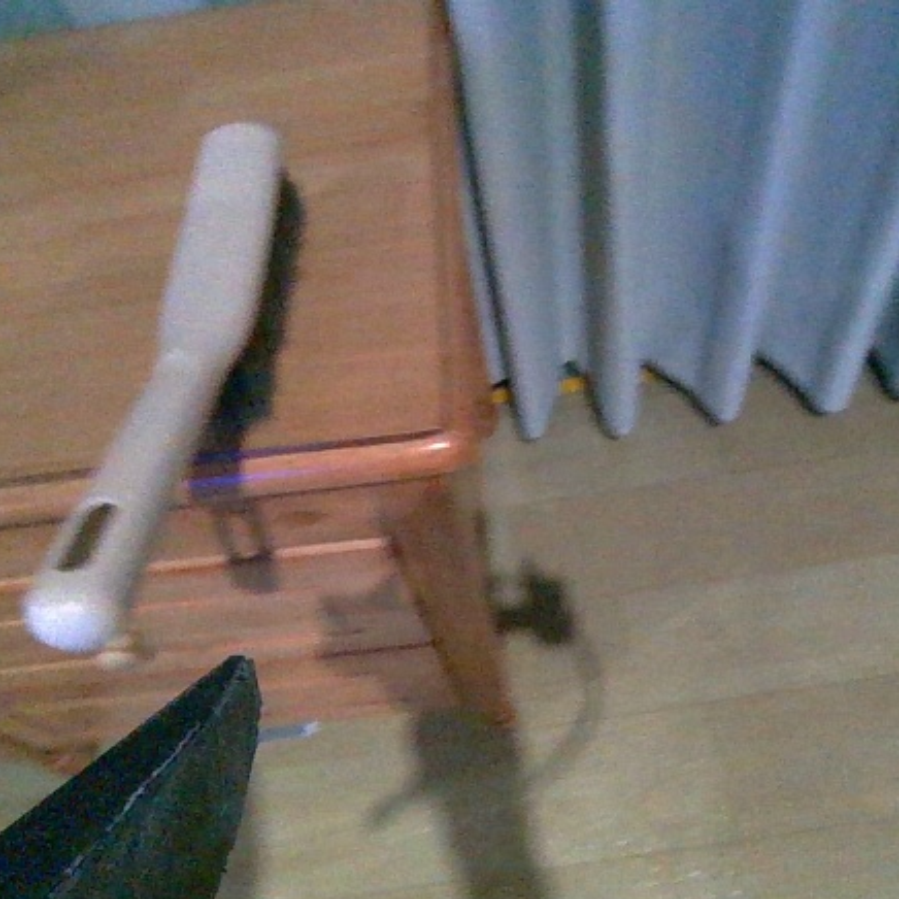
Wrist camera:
1. Which side of the fingers is the hand brush @ (x=170, y=392) on, and how far over? I need it in cm. Digits only. Count left as positive.
13.0
2. How far does the TCP still need to travel forward to reach the level of the hand brush @ (x=170, y=392)? I need it in cm. Digits only.
19.0
